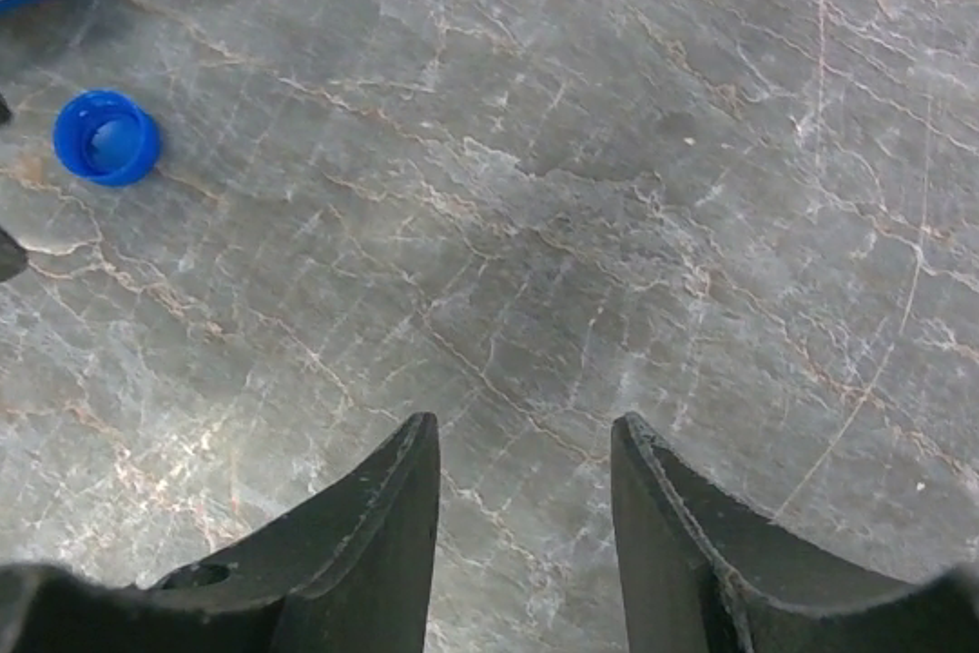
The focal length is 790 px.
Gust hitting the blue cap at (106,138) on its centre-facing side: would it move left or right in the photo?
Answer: left
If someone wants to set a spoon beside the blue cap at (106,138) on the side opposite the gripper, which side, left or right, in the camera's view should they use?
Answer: left
